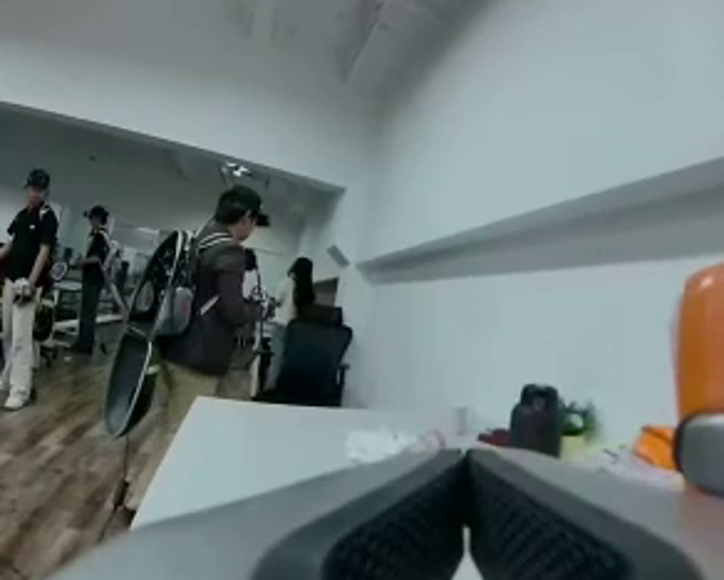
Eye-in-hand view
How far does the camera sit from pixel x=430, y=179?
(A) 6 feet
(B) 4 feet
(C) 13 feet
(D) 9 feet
A
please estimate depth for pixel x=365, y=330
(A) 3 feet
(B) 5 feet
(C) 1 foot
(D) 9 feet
D
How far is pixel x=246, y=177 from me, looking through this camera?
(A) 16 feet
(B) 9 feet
A
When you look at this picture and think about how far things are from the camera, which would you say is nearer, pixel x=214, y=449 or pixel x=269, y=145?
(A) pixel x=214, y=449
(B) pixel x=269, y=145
A
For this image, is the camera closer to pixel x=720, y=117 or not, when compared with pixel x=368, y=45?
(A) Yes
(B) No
A
